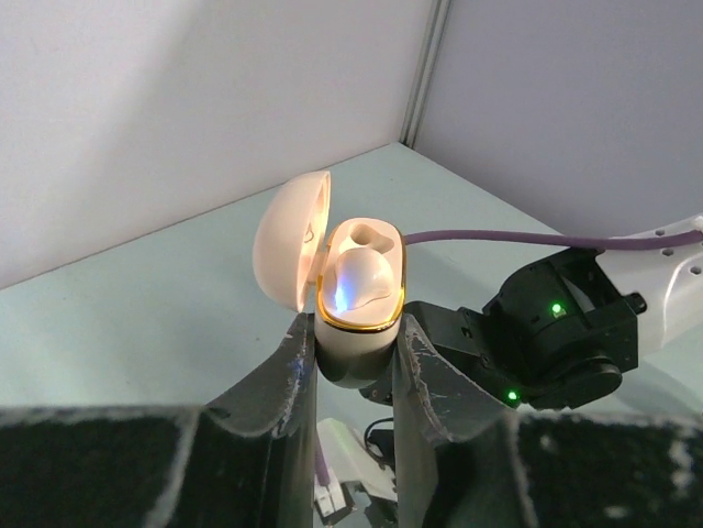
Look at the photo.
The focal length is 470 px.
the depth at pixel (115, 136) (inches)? ~23.0 inches
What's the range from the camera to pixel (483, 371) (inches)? ~11.2 inches
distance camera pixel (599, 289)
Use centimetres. ~28.3 centimetres
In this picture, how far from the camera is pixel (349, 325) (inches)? ~4.5 inches
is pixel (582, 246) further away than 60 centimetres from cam nope
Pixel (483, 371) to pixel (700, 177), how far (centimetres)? ~68.3 centimetres
